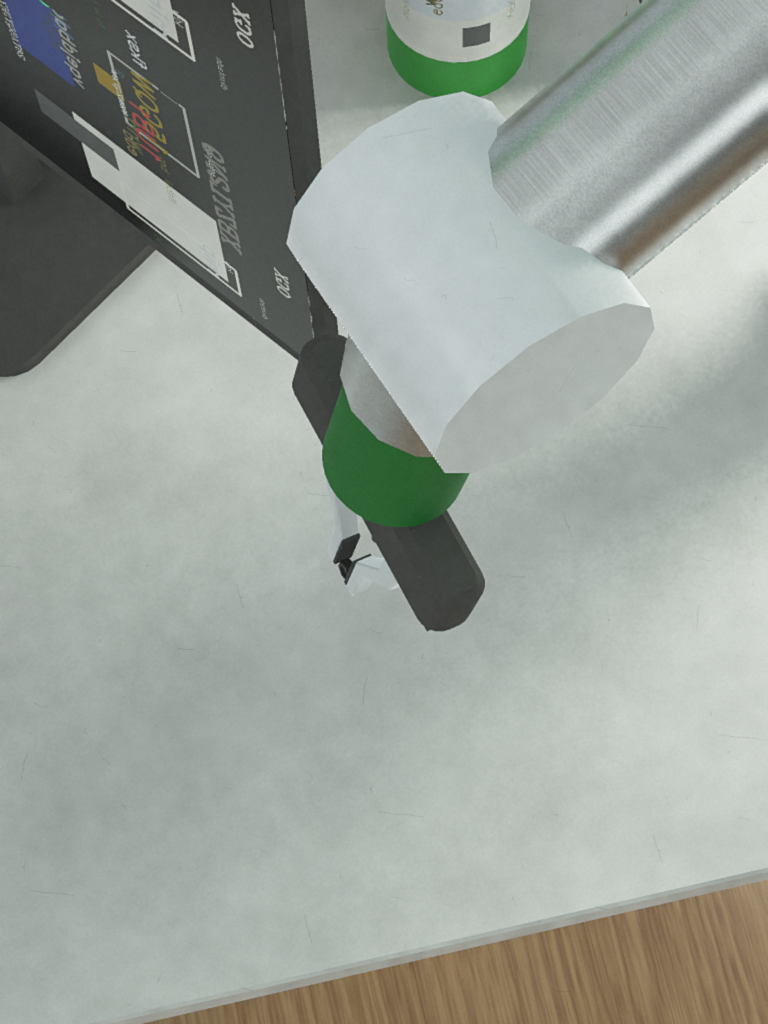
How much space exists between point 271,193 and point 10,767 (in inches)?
14.98

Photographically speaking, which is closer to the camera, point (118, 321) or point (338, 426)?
point (338, 426)

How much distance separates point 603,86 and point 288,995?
1286mm

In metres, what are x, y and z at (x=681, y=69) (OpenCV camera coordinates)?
(0.099, -0.147, 0.629)

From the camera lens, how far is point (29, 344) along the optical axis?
110.7 centimetres

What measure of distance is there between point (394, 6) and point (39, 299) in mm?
273

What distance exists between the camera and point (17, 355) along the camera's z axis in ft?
3.62

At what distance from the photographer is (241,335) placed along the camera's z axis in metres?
1.12

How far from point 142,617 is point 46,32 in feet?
1.12

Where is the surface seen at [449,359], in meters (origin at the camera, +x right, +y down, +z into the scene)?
(0.022, -0.051, 0.632)

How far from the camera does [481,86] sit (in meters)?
1.16

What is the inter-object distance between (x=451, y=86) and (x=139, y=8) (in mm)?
431

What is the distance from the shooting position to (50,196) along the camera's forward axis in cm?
114.4

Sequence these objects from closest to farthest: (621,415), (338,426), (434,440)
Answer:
(434,440)
(338,426)
(621,415)

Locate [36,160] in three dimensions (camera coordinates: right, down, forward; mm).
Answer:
(-207, -210, 1129)

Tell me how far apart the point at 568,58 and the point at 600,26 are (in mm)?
32

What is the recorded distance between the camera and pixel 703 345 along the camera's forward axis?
1.11m

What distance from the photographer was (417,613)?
2.682 ft

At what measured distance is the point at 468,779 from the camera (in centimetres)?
101.4

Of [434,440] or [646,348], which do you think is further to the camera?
[646,348]

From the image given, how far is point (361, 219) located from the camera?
64.9 centimetres

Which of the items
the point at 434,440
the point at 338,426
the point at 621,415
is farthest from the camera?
the point at 621,415

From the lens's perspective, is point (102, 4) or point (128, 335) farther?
point (128, 335)
